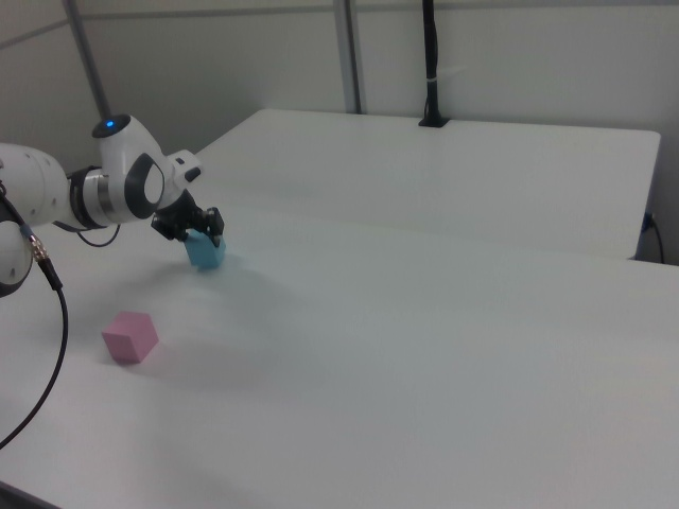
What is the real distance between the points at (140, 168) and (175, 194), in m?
0.130
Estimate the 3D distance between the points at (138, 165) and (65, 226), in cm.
16.2
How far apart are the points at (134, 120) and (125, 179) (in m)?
0.114
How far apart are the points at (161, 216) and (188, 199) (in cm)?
5.9
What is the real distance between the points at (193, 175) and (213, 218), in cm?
9.9
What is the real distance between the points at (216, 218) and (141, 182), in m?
0.246
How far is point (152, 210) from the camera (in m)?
1.077
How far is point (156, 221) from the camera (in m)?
1.282
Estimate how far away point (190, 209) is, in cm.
122.7
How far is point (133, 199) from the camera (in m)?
1.035
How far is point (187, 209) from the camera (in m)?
1.220
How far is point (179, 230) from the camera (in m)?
1.282
